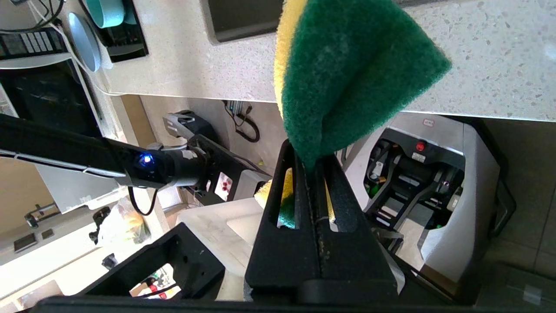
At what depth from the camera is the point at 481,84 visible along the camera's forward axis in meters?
0.23

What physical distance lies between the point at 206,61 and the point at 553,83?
0.48 metres

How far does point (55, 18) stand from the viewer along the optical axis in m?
1.11

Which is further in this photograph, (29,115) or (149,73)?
(29,115)

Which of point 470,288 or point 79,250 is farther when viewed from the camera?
point 79,250

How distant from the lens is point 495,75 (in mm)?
224

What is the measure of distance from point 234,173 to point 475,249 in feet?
2.87

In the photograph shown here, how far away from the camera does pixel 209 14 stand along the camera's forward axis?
1.604 feet

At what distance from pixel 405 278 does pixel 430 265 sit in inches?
31.76

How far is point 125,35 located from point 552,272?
1.61 meters

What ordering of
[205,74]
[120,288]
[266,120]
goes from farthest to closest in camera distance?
[266,120]
[205,74]
[120,288]

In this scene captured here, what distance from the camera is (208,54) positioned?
0.51m

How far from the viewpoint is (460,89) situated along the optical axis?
24.7 cm

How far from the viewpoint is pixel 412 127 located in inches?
36.17

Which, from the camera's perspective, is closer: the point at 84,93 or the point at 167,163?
the point at 167,163

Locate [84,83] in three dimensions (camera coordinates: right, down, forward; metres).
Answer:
(-0.850, -0.313, 1.203)

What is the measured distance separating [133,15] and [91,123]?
82.6 cm

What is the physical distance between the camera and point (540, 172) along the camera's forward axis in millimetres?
921

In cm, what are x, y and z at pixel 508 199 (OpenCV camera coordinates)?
(70.8, 13.7, 83.8)

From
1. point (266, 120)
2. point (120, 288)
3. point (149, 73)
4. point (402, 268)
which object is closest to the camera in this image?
point (120, 288)

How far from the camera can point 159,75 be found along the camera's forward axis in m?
0.69

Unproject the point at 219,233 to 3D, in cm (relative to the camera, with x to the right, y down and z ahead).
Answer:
(-7.2, 9.6, 34.0)

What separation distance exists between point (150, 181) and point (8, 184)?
2927 mm
